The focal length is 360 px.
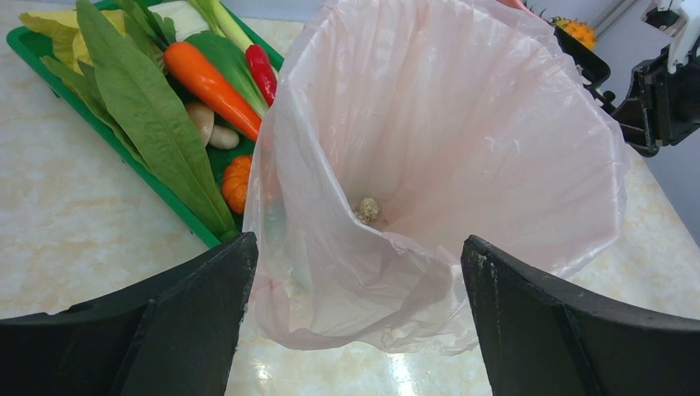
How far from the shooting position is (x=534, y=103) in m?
0.274

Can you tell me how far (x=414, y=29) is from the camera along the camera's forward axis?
28.4cm

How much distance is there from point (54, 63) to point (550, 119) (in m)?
0.480

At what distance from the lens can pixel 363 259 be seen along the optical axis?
0.183 m

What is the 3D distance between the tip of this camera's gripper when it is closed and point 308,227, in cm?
7.2

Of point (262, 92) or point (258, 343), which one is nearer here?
point (258, 343)

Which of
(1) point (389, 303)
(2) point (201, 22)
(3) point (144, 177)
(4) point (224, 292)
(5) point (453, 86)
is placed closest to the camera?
(4) point (224, 292)

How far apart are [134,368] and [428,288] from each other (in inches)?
4.95

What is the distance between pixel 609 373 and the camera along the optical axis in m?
0.061

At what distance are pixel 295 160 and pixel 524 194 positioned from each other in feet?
0.599

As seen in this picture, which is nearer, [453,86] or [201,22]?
[453,86]

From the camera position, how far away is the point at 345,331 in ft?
0.699

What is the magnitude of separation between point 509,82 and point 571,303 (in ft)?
0.817

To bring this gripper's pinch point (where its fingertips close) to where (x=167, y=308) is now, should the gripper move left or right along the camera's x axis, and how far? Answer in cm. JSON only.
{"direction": "left", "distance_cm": 4.4}

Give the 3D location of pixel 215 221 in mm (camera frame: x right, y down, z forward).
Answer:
(-154, 26, 392)

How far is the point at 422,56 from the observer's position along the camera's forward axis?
301mm

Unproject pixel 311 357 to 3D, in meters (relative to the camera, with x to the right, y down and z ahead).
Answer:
(-0.050, 0.178, 0.398)

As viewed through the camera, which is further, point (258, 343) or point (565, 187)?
point (258, 343)

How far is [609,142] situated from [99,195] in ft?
1.643

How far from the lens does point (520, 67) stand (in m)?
0.276

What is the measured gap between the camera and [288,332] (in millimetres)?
242

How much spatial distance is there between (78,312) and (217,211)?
338 mm

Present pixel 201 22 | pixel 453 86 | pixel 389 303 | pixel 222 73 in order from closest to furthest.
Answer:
pixel 389 303
pixel 453 86
pixel 222 73
pixel 201 22

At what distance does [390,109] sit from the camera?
1.122 feet

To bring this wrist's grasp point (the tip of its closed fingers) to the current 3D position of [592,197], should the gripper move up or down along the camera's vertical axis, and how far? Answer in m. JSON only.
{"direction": "up", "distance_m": 0.020}

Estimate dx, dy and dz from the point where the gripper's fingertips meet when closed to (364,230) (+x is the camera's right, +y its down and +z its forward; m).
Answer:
(0.004, -0.004, 0.015)

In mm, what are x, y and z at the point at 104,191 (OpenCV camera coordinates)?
(-294, -7, 413)
